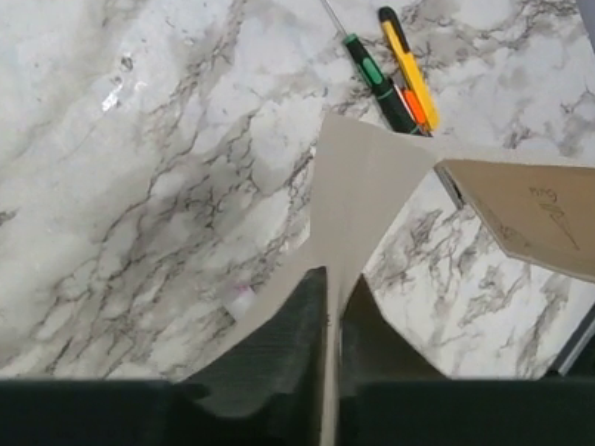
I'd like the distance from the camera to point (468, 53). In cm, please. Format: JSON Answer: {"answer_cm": 49.3}
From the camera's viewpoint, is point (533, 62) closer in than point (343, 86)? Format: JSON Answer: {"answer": false}
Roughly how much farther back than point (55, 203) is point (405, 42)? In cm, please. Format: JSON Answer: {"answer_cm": 11.5}
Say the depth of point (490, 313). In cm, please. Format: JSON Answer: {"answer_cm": 50.4}
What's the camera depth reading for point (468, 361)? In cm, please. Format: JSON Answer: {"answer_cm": 48.9}
